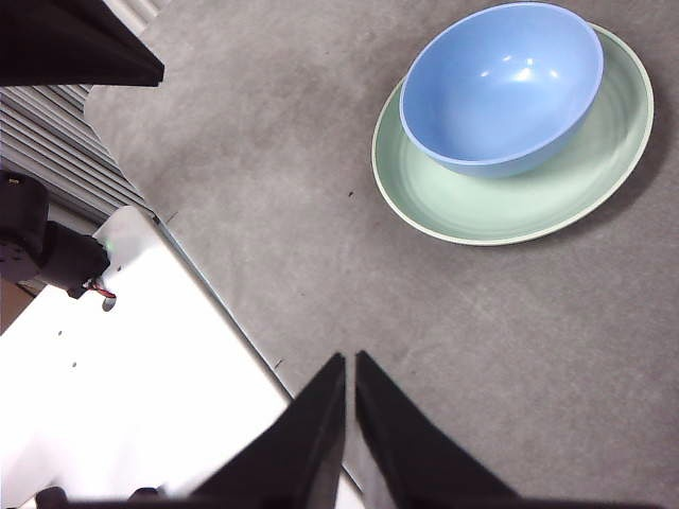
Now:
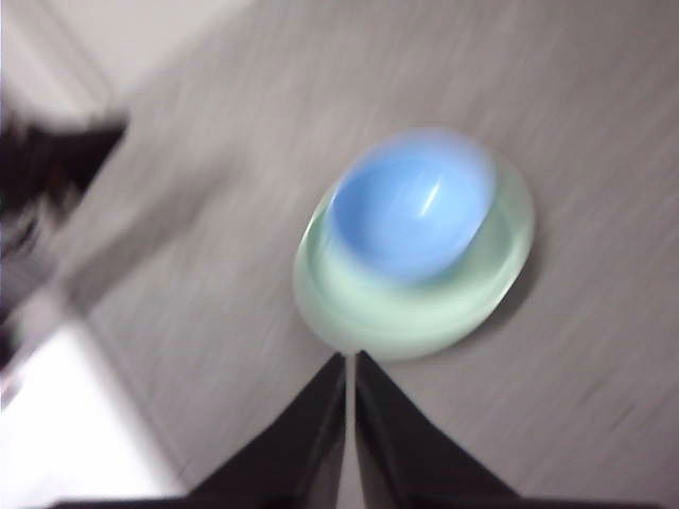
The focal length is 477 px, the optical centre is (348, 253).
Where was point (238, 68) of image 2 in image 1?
out of view
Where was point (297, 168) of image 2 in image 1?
[365, 47]
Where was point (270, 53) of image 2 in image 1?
out of view
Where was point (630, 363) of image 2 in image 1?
out of view
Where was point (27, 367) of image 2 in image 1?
[119, 279]
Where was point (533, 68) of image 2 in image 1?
out of view
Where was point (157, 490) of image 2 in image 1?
[251, 391]
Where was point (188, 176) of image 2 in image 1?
[248, 72]
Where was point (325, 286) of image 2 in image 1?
[405, 181]
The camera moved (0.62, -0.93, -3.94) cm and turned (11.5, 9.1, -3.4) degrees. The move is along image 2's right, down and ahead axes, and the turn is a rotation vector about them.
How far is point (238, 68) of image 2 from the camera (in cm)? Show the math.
Same point in image 1: out of view, so can't triangulate
Estimated depth: about 69.7 cm
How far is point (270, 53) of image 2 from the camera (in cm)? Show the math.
Same point in image 1: out of view, so can't triangulate
Estimated depth: about 69.5 cm
